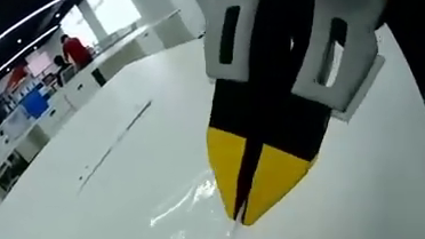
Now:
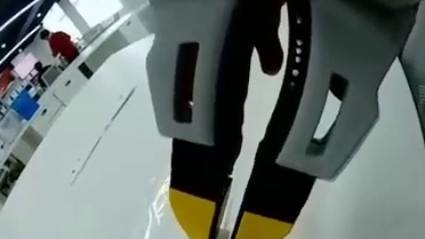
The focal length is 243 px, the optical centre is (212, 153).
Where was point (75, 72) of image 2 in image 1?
[88, 77]
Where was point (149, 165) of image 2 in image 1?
[164, 176]
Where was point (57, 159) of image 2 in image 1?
[65, 160]
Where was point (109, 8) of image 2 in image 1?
[127, 17]
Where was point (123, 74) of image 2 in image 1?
[140, 84]
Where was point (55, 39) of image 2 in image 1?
[69, 43]
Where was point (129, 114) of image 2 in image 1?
[145, 125]
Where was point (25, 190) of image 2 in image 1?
[28, 186]
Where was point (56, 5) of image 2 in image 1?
[76, 7]
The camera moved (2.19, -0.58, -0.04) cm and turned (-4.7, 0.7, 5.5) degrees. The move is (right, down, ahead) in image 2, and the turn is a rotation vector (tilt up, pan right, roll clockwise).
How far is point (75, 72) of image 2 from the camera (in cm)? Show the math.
Match in image 1: (88, 77)
Lens distortion: too large to triangulate
Depth ≈ 221.5 cm
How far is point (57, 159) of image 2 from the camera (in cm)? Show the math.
Match in image 1: (65, 160)
Lens distortion: too large to triangulate
Depth ≈ 61.2 cm
